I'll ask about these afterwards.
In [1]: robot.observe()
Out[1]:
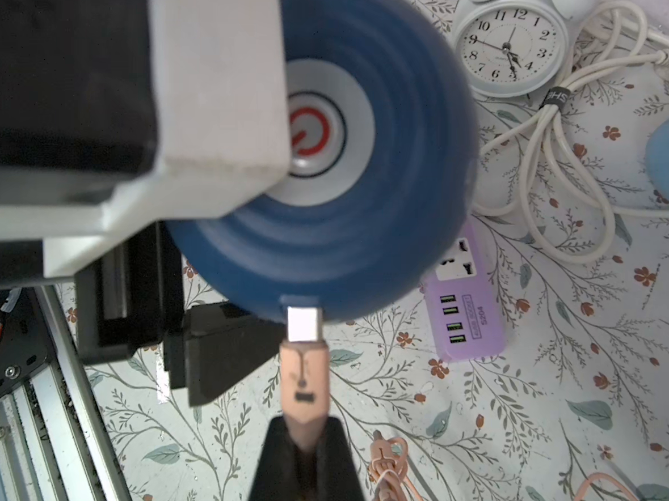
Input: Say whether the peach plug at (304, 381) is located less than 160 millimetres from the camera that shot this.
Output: yep
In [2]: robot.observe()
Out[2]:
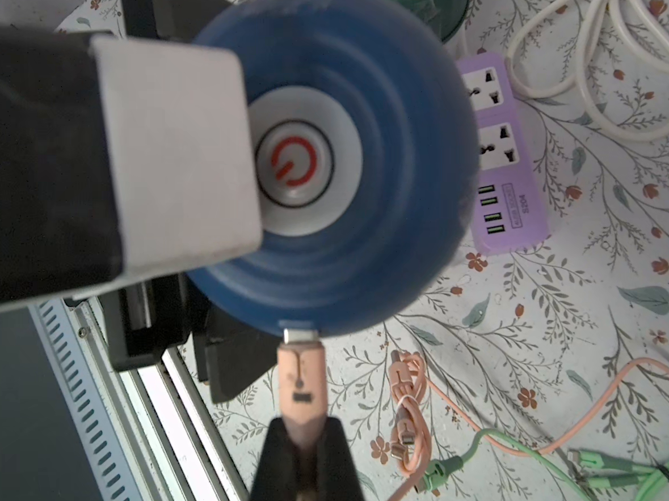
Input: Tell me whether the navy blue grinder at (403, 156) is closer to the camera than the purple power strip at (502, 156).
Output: yep
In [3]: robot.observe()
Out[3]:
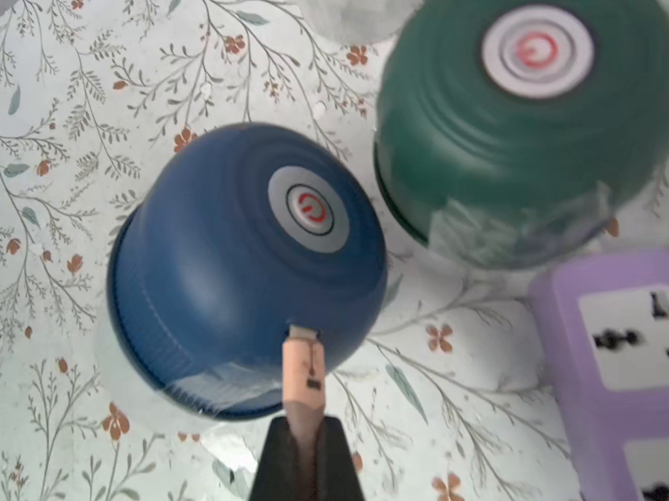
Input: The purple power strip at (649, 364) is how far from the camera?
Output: 156 millimetres
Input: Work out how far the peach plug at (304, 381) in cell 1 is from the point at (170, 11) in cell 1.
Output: 65 millimetres
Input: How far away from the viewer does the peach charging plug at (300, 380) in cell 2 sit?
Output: 80 millimetres
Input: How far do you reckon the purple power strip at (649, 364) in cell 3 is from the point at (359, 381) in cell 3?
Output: 117 millimetres
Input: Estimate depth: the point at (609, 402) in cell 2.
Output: 310 millimetres
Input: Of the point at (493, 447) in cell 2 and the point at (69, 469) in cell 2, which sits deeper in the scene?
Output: the point at (69, 469) in cell 2
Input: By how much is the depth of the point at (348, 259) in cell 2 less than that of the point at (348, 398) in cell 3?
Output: 119 millimetres
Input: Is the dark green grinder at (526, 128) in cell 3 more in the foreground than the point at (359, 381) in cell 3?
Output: yep
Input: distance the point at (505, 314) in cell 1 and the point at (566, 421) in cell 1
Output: 86 millimetres
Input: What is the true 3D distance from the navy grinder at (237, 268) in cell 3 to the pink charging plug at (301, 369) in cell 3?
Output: 28 millimetres
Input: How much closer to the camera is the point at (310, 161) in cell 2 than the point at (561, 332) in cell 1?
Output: 276 millimetres
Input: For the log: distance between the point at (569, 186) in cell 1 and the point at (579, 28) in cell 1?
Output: 134 millimetres
